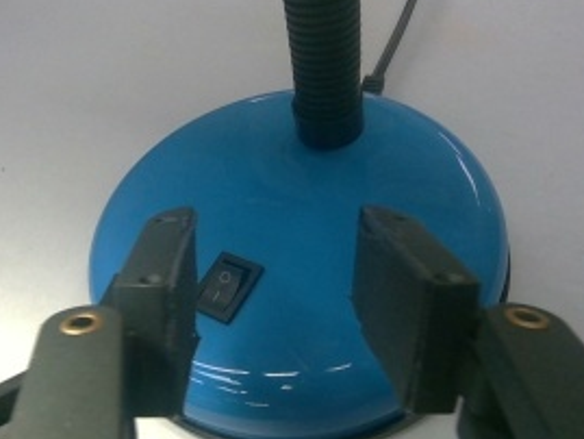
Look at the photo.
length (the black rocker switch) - 20 mm
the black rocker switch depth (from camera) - 138 mm
